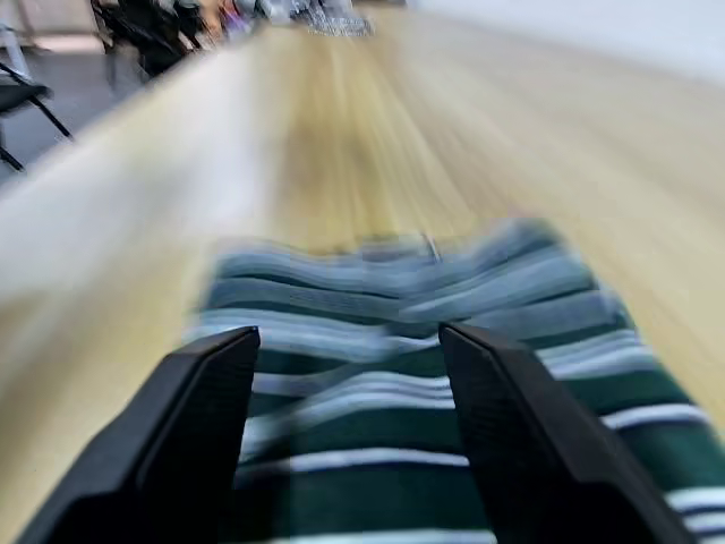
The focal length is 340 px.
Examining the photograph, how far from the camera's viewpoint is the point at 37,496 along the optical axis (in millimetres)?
105

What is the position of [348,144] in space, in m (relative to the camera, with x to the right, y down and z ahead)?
(-0.011, -0.123, 0.288)

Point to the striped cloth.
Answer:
(374, 285)

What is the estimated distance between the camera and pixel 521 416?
60 mm

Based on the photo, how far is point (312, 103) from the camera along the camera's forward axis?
0.364 m

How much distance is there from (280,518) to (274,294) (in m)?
0.084

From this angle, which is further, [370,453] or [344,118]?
[344,118]

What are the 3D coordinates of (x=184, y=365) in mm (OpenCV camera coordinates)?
(-36, 15, 71)

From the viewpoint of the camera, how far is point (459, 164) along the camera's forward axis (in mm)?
265

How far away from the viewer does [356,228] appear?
7.83 inches

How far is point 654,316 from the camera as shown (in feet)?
0.496

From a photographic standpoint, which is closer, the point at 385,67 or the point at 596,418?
the point at 596,418

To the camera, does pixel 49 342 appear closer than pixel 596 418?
No

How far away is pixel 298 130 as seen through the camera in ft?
1.006

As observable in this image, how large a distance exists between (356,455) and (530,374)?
0.181 ft

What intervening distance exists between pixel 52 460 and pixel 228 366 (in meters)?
0.088

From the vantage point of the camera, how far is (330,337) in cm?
13.2
